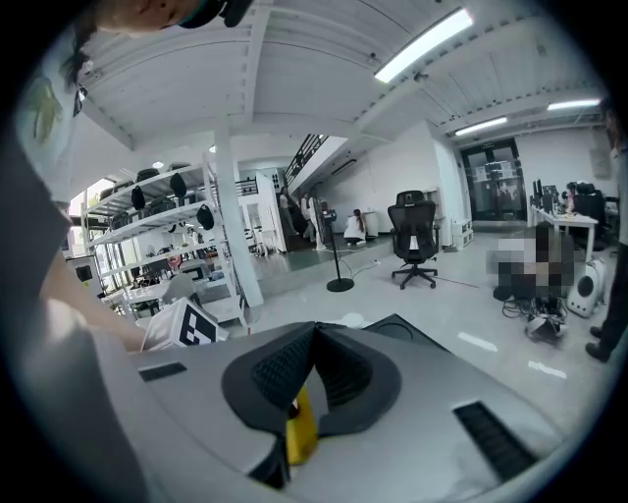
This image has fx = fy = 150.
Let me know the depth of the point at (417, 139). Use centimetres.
249.4 centimetres
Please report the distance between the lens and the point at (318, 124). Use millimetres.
2233 millimetres
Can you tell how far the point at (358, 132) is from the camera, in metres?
2.555 metres
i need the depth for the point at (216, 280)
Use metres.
1.529 metres
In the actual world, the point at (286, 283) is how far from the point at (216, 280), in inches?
44.0 inches
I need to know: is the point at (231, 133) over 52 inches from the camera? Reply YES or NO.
YES
